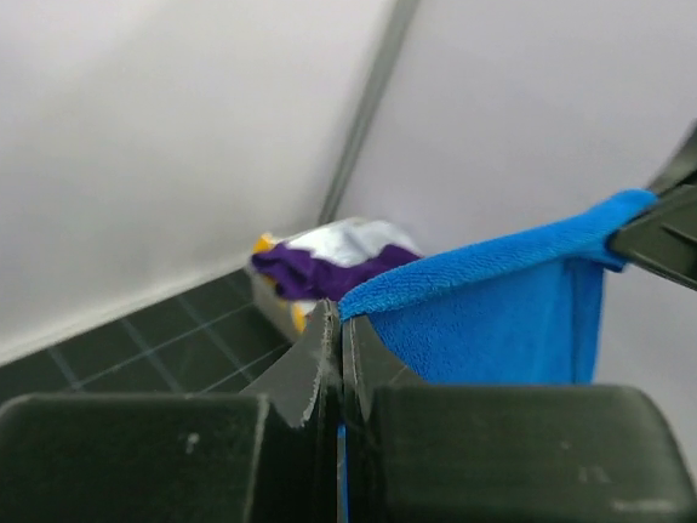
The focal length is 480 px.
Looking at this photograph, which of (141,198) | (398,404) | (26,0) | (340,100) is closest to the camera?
(398,404)

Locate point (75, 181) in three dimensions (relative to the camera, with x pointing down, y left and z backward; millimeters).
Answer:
(-101, 346, -600)

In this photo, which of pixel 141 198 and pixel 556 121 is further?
pixel 556 121

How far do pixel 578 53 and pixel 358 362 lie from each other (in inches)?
30.43

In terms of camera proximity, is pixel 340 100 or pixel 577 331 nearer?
pixel 577 331

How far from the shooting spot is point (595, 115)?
71.5 cm

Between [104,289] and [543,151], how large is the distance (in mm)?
745

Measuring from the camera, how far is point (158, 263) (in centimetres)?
80.8

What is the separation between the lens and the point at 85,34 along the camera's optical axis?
1.652ft

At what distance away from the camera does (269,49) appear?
699 mm

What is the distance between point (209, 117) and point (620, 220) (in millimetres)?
598

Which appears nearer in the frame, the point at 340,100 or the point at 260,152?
the point at 260,152

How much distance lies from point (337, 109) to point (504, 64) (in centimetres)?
31.3

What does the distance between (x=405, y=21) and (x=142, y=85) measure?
494 millimetres

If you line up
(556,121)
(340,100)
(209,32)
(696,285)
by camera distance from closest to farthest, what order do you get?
(696,285)
(209,32)
(556,121)
(340,100)

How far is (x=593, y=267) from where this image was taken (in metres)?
0.268

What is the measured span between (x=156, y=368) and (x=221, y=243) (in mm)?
266

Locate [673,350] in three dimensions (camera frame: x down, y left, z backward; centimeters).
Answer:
(14.1, -51.8, -75.0)

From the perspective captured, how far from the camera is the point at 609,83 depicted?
690 millimetres

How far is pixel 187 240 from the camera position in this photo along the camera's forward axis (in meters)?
0.828

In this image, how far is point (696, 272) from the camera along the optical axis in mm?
271

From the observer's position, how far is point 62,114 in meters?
0.537

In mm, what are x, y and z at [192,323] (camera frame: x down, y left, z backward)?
(107, 270, -823)
